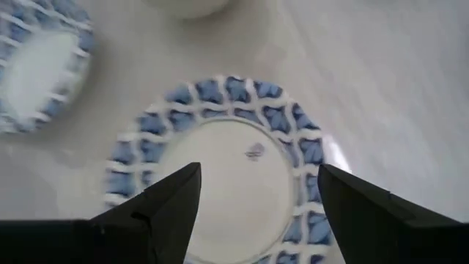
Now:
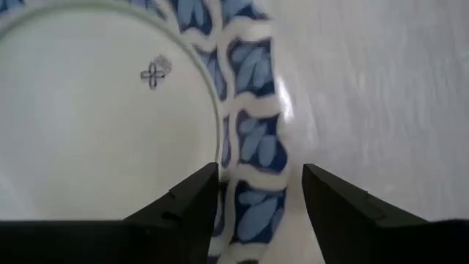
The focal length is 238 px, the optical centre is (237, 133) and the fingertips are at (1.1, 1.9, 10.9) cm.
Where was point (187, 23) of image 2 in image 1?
[275, 127]
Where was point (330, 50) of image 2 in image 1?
[360, 139]
